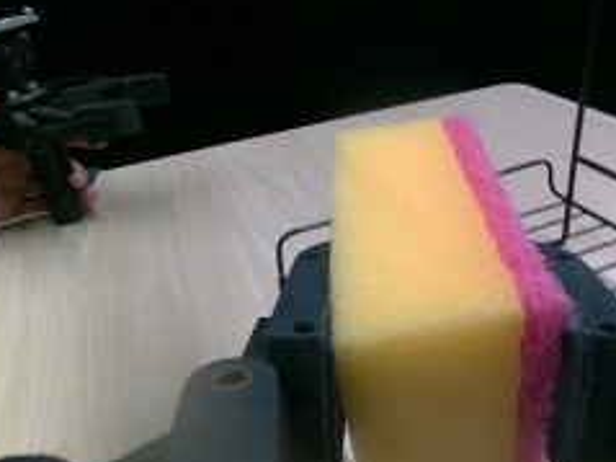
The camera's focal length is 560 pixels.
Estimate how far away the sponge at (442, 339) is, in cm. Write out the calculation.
Physical size: about 3.0 cm
Opposite edges: (333, 339), (560, 339)
Size in pixels = 560 - 333 = 227 px
Depth = focal length * physical size / size in pixels = 560 * 3.0 / 227 = 7.4 cm
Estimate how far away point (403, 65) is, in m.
0.972
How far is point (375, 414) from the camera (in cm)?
7.9
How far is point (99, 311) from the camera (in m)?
0.362
